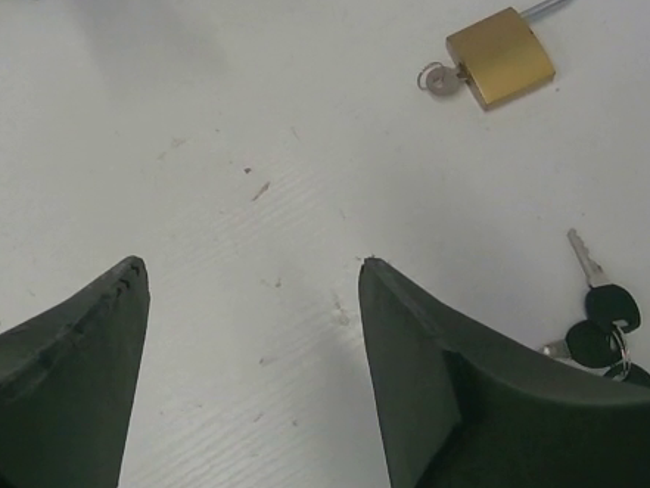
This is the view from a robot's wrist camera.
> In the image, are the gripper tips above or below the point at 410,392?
above
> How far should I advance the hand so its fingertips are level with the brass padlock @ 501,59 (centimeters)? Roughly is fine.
17
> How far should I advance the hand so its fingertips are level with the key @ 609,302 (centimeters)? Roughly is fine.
5
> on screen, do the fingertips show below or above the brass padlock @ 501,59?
below
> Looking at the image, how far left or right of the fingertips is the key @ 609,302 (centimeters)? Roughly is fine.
17 right
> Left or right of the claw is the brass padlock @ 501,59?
right
